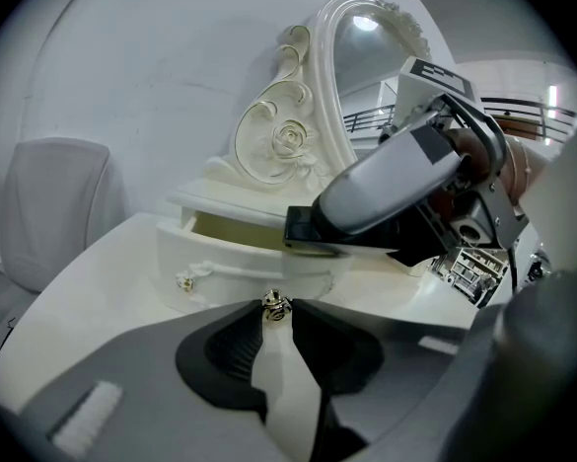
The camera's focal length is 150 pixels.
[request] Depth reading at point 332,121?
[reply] 22.5 cm or so.
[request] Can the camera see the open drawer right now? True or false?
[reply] True.
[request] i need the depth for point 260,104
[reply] 18.3 cm.
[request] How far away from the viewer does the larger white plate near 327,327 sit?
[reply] I can't spot any larger white plate.
